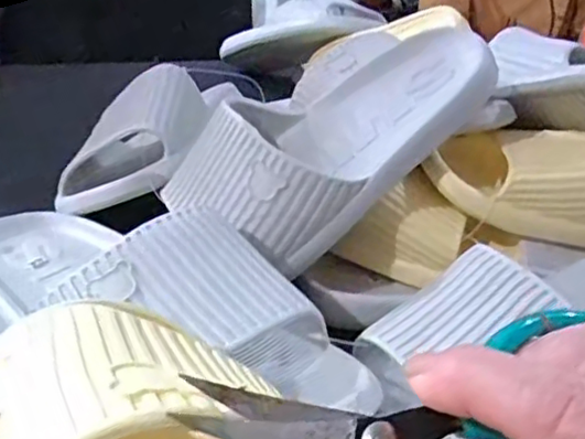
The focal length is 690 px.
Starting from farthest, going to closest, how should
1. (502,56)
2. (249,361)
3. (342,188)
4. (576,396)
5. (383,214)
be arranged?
(502,56) → (383,214) → (342,188) → (249,361) → (576,396)

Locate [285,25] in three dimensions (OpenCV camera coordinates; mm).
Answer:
(-7, -220, 789)

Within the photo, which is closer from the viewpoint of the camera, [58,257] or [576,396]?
[576,396]

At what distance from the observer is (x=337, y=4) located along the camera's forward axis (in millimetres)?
731

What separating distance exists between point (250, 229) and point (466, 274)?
12.5cm

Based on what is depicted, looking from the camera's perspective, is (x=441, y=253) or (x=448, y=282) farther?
(x=441, y=253)

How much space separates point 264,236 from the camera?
40.5 centimetres

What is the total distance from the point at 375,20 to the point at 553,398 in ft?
2.14

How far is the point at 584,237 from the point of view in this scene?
0.46 metres

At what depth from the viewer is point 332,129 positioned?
0.46 m

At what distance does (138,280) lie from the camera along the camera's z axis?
330mm

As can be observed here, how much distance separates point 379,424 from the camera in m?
0.17

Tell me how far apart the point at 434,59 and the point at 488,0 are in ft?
3.17

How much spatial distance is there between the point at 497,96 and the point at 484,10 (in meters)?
0.90

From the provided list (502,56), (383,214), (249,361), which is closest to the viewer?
(249,361)

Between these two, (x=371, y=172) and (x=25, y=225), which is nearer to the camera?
(x=371, y=172)

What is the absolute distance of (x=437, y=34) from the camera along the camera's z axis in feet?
1.52

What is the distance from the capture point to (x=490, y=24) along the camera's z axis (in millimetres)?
1343

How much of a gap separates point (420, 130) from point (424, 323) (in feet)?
0.41

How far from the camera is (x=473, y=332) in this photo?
35.9cm

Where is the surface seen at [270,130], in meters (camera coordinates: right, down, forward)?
(-0.015, -0.061, 0.474)

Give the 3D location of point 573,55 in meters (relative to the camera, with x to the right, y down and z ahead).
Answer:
(0.193, -0.113, 0.469)

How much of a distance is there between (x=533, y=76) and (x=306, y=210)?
202 millimetres
